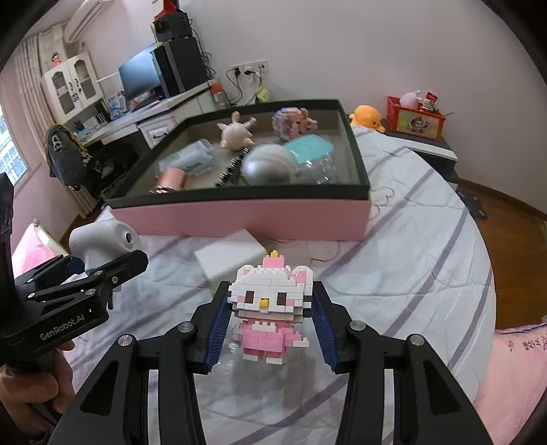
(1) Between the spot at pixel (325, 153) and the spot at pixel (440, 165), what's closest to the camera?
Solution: The spot at pixel (325, 153).
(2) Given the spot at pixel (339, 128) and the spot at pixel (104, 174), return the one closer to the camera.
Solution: The spot at pixel (339, 128).
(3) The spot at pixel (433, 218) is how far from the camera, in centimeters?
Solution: 16.9 cm.
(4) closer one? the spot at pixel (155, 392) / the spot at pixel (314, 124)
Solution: The spot at pixel (155, 392).
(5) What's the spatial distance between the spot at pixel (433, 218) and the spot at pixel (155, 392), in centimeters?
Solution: 29.8 cm.
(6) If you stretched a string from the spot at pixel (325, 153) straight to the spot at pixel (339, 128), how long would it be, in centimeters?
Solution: 12.8 cm.
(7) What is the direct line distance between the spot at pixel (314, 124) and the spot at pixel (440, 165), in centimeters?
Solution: 99.5 cm.
